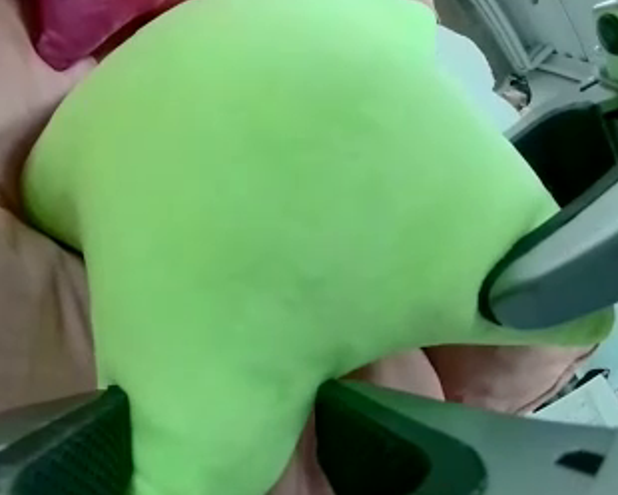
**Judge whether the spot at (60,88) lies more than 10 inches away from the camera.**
No

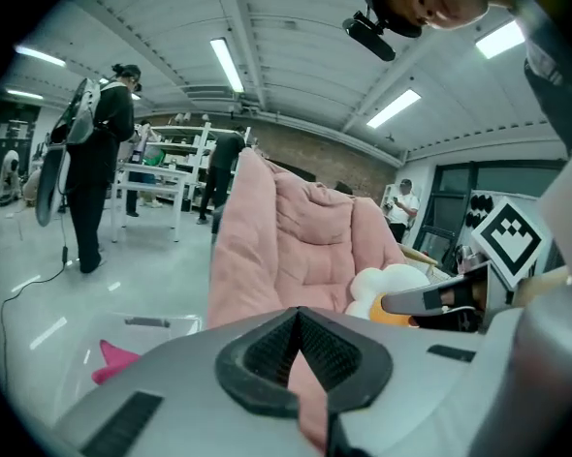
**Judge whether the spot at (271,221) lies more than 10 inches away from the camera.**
Yes

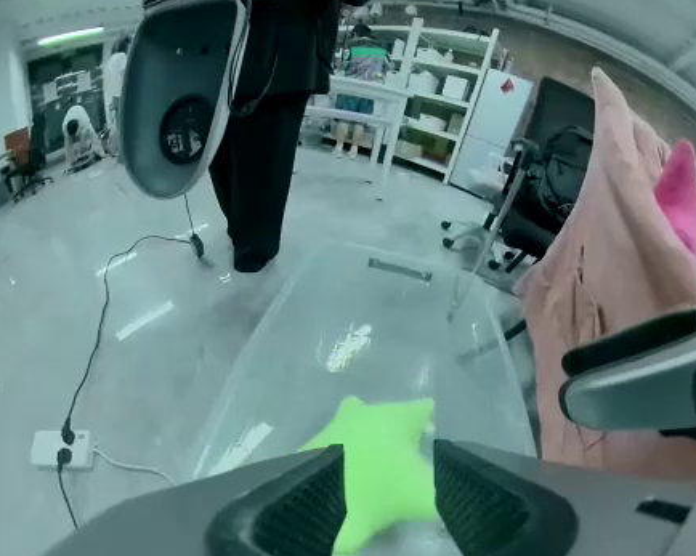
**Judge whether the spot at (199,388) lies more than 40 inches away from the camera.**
No

